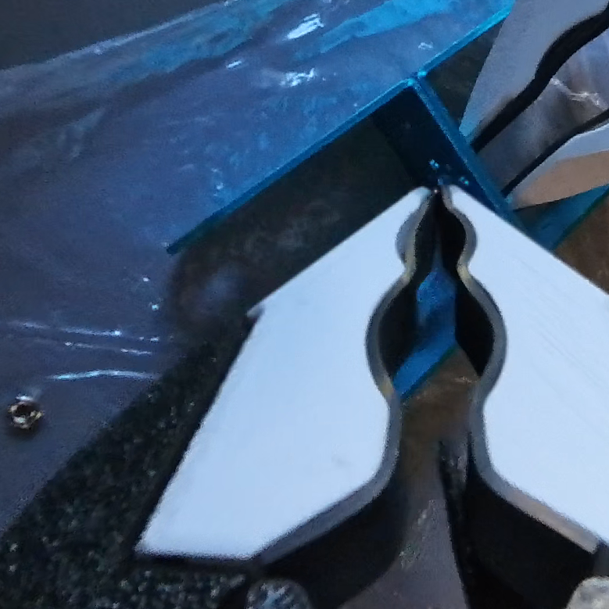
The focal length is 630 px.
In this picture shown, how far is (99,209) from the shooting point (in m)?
0.15

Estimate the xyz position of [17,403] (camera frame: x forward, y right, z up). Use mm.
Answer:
(141, -52, -18)

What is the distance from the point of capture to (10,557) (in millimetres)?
73

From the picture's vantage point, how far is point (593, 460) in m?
0.07

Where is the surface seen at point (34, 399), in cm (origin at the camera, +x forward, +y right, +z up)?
(14.3, -5.0, -1.8)

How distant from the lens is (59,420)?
144 millimetres

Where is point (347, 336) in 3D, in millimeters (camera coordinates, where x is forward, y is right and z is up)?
(92, 8, -4)

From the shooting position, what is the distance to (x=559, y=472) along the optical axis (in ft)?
0.22

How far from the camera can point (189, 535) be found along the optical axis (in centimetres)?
7.1

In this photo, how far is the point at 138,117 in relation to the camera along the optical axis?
0.15m

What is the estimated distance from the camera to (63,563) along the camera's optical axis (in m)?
0.07

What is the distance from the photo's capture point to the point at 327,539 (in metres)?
0.07
